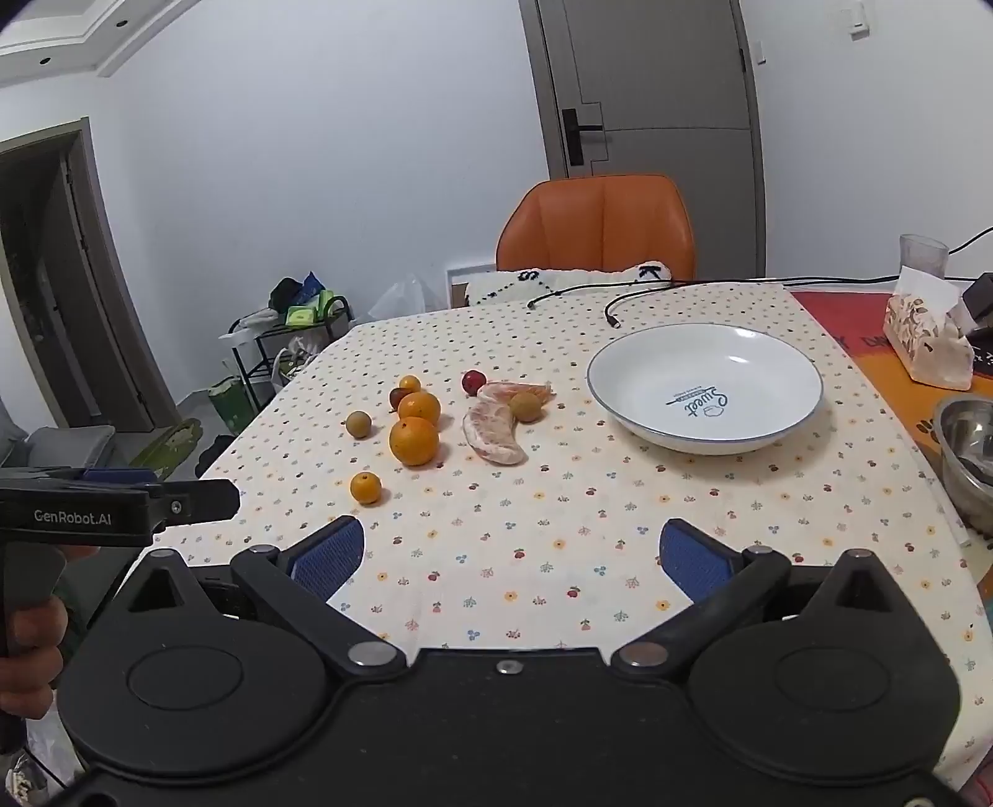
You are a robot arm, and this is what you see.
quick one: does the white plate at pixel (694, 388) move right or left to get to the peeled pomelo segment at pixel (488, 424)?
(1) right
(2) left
(2)
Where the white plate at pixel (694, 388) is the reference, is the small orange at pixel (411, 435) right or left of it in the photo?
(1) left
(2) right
(1)
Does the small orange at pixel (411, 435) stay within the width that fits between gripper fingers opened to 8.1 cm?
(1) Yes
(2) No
(1)
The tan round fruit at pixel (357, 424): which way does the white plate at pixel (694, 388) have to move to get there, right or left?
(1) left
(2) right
(1)
